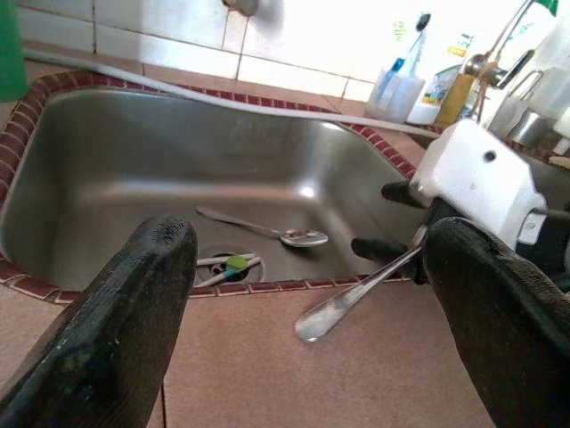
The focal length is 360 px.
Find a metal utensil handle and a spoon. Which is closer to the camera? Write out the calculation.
Metal utensil handle: at (313, 325), depth ≈ 20.0 cm
Spoon: at (301, 238), depth ≈ 49.7 cm
Comparison: 20.0 < 49.7
Answer: metal utensil handle
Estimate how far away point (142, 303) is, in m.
0.066
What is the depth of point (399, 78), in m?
0.516
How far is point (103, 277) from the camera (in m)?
0.067
